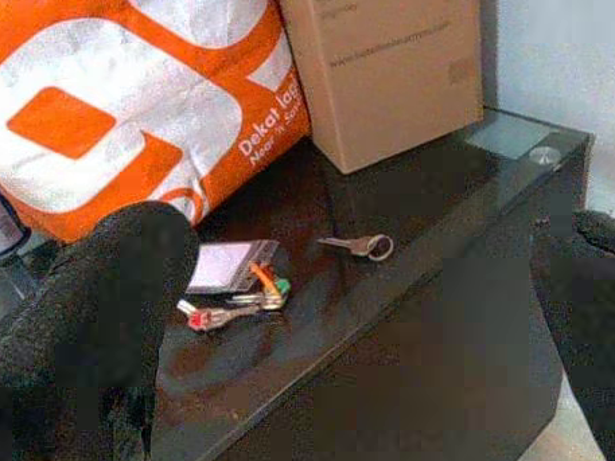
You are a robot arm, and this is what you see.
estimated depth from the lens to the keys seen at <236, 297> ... 457 mm.
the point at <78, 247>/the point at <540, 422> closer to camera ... The point at <78, 247>.
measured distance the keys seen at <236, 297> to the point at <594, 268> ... 392 mm.
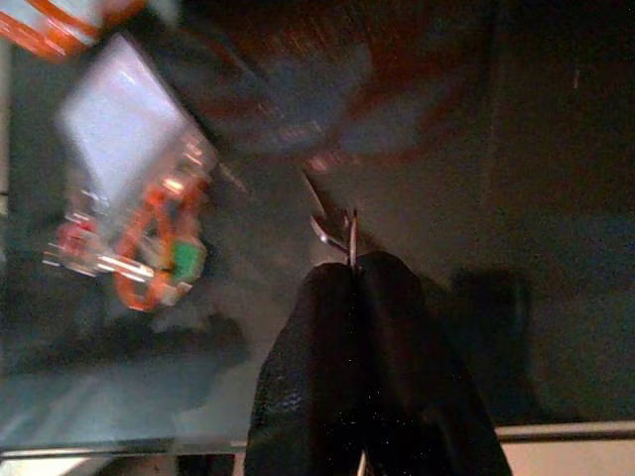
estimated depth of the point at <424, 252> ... 123 mm.
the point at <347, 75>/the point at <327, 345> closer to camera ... The point at <327, 345>.
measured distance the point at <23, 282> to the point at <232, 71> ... 145 mm.
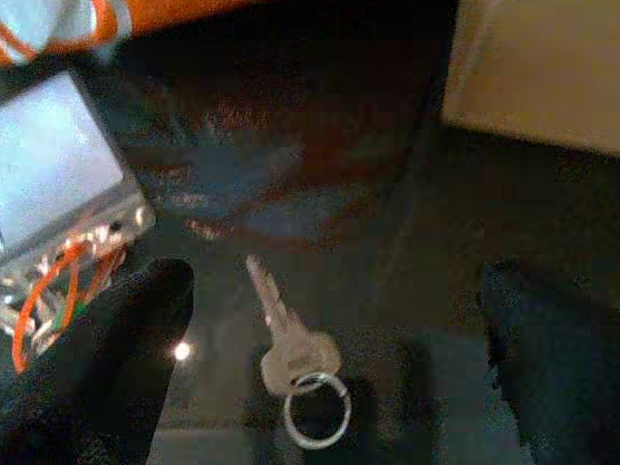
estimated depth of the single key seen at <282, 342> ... 150 mm.
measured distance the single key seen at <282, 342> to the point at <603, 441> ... 101 mm.
